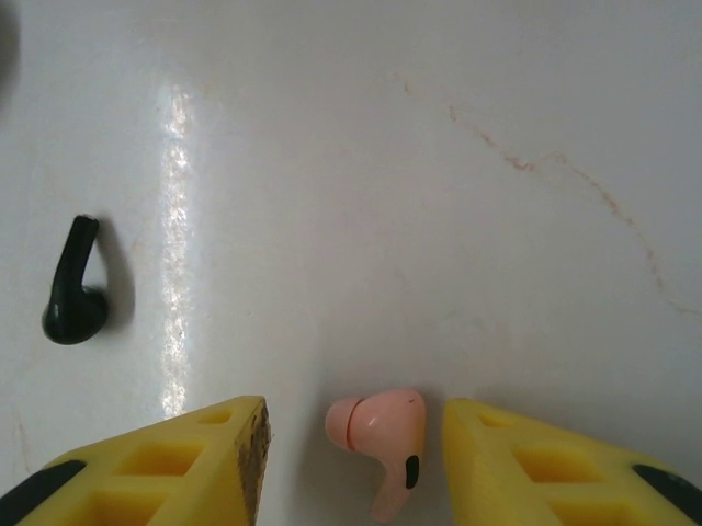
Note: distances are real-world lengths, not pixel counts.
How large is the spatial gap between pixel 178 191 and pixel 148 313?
3.3 centimetres

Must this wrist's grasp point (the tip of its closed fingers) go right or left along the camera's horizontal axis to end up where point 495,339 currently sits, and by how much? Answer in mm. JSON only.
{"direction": "right", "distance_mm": 32}

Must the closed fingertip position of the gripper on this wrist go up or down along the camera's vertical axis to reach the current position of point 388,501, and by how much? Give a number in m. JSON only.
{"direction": "down", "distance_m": 0.019}

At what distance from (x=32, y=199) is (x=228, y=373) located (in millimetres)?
73

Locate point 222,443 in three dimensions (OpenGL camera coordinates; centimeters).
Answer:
(-2.0, -2.9, -6.9)

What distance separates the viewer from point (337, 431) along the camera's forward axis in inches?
3.72

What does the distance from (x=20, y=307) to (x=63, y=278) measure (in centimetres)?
2.8

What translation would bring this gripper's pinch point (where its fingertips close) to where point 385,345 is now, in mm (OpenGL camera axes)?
(7, 14, -8)

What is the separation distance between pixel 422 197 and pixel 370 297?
2.6cm

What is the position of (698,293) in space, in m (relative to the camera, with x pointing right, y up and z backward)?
(0.073, -0.006, -0.089)

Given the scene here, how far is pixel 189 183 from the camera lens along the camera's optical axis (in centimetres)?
10.9

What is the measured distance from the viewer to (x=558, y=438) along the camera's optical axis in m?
0.071

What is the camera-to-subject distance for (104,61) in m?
0.113

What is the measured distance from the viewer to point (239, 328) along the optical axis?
10.8cm

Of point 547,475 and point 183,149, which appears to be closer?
point 547,475

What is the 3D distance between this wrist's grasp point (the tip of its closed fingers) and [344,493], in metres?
0.025

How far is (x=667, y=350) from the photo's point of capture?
9.1 centimetres

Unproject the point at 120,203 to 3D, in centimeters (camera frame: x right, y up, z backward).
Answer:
(-6.0, 1.6, -11.3)

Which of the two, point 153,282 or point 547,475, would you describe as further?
point 153,282

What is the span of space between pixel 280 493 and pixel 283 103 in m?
0.097

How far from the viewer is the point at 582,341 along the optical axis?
9.4cm

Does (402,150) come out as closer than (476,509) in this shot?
No

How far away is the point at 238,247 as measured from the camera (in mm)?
107

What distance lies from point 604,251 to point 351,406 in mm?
65

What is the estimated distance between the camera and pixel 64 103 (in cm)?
11.5
